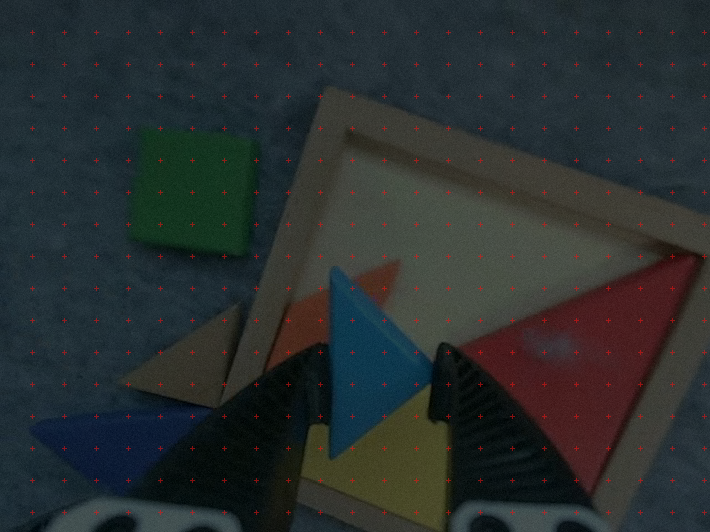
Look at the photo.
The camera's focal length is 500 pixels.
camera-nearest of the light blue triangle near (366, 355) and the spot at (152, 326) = The light blue triangle near (366, 355).
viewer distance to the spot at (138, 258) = 0.160 m.
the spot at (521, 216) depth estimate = 0.140 m.
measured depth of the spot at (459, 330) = 0.146 m.
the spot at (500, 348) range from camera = 0.139 m.
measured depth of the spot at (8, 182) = 0.163 m.
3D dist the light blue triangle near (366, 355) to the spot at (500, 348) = 0.047 m.
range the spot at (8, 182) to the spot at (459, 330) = 0.152 m.
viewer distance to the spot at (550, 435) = 0.140 m.
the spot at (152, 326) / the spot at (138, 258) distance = 0.022 m.
